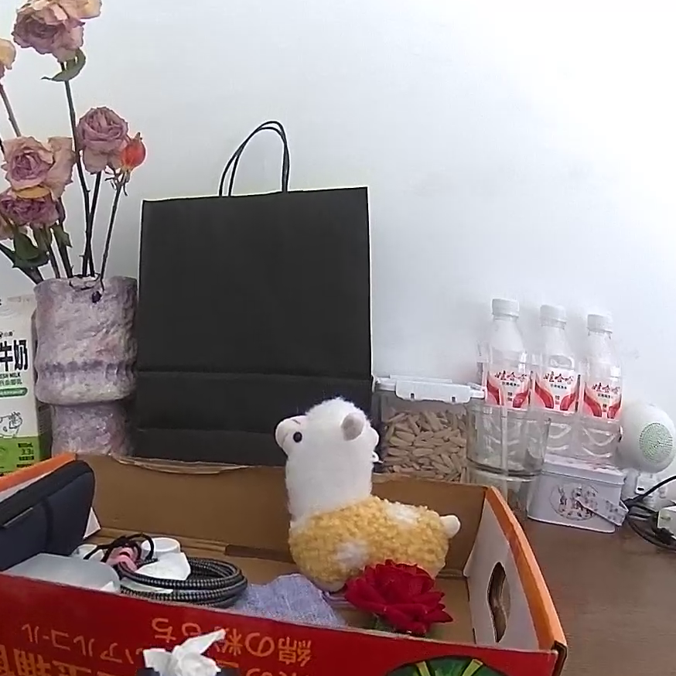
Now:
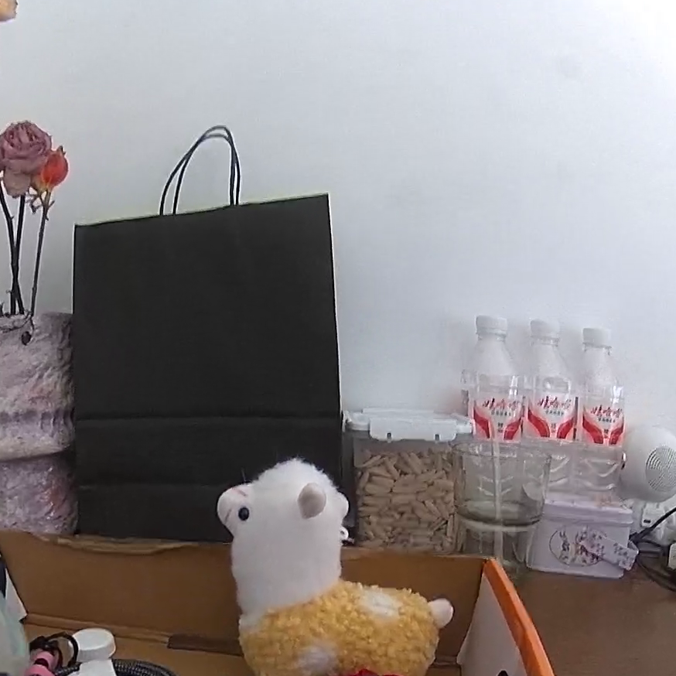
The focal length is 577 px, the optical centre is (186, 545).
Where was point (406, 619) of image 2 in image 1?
[422, 526]
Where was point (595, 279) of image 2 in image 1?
[601, 272]
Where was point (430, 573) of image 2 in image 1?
[443, 496]
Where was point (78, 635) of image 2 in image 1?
[153, 539]
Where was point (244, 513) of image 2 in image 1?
[298, 437]
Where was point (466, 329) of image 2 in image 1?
[482, 310]
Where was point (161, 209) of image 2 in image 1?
[220, 191]
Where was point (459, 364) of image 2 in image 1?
[476, 339]
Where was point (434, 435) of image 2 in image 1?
[451, 398]
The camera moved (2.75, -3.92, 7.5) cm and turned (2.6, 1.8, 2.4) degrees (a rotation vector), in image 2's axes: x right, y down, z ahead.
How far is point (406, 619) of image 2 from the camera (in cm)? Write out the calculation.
In image 1: (422, 526)
Lens distortion: too large to triangulate
Estimated depth ≈ 27.2 cm
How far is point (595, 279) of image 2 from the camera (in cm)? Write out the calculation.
In image 1: (601, 272)
Lens distortion: too large to triangulate
Estimated depth ≈ 45.5 cm
